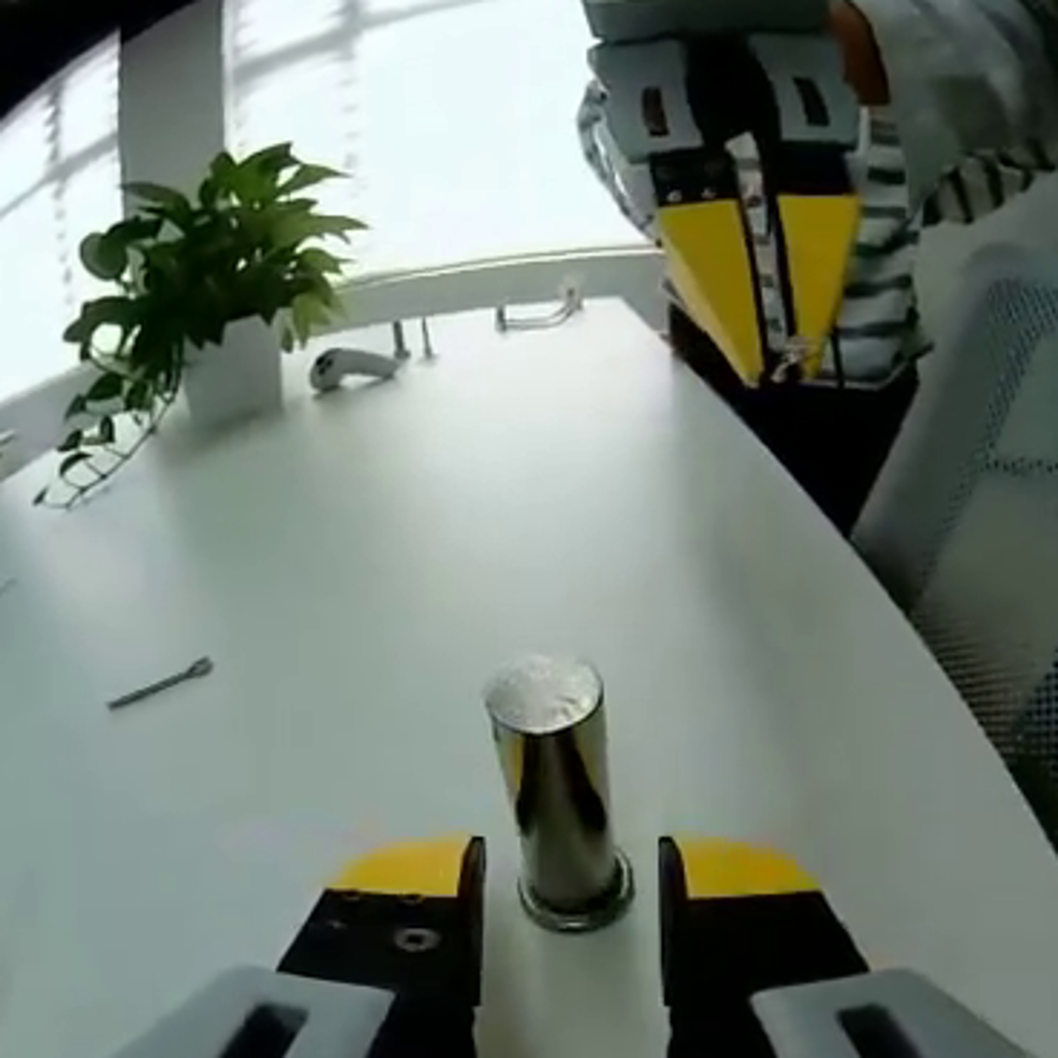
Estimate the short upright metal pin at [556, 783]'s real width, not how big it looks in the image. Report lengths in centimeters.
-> 1.8 cm
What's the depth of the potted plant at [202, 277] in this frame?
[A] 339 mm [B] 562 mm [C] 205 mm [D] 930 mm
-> [B]
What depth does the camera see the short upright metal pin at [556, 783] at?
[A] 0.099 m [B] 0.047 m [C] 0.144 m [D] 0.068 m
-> [A]
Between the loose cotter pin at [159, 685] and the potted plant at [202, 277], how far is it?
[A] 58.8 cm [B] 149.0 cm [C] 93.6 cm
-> [A]
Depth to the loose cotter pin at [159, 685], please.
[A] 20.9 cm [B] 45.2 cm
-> [A]
